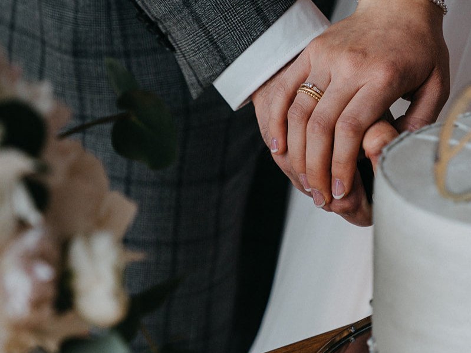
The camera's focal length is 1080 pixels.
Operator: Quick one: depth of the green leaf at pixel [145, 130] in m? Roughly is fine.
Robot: 0.53
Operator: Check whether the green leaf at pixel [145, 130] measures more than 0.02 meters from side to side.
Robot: Yes.
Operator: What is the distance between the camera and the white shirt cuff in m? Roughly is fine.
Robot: 0.89
